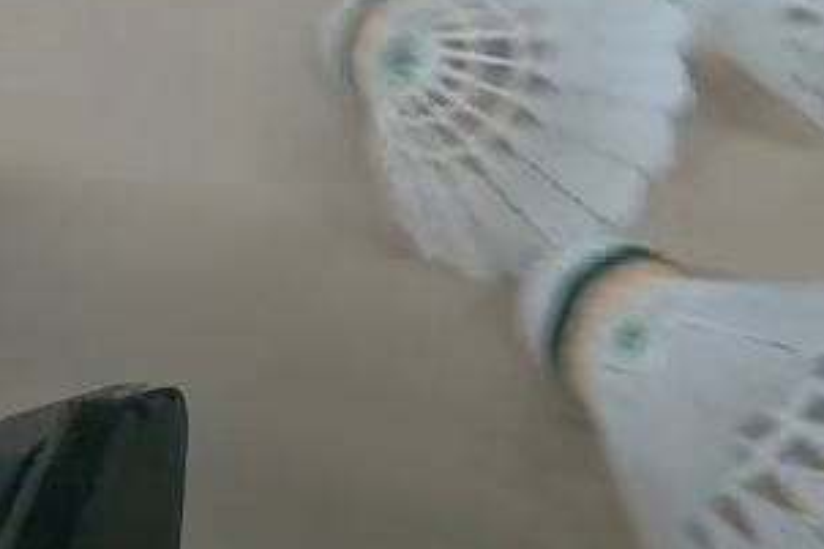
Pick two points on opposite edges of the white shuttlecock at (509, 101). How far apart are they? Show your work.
True size ≈ 6.4 cm
Opposite edges: (377, 161), (682, 23)
Size in the image = √((682 - 377)² + (161 - 23)²) = 335 px
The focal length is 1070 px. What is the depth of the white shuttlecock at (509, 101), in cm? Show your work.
Depth = focal length · true size / size in the image = 1070 · 6.4 / 335 = 20.4 cm
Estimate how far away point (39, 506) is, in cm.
6.9
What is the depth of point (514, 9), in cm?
20.2
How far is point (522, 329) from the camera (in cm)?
18.4
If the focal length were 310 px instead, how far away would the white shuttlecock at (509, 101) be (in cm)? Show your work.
Depth = focal length · true size / size in the image = 310 · 6.4 / 335 = 5.9 cm
